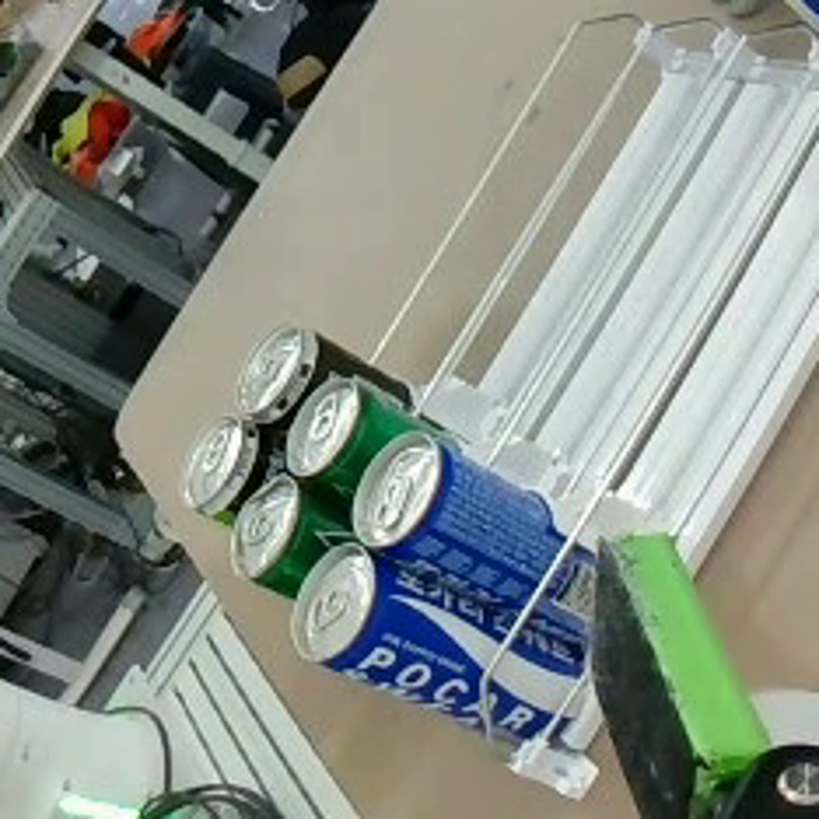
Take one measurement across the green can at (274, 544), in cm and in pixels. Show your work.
True span ≈ 4.9 cm
Edge pixels: (242, 575), (316, 505)
Apparent span = √((316 − 242)² + (575 − 505)²) = 102 px
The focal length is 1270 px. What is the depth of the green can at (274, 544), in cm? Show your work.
Depth = focal length × true span ÷ apparent span = 1270 × 4.9 ÷ 102 = 61.0 cm
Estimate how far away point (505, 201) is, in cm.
83.8
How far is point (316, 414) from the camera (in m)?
0.60
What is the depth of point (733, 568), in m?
0.53
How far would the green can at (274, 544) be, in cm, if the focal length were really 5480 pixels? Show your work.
Depth = focal length × true span ÷ apparent span = 5480 × 4.9 ÷ 102 = 263.3 cm
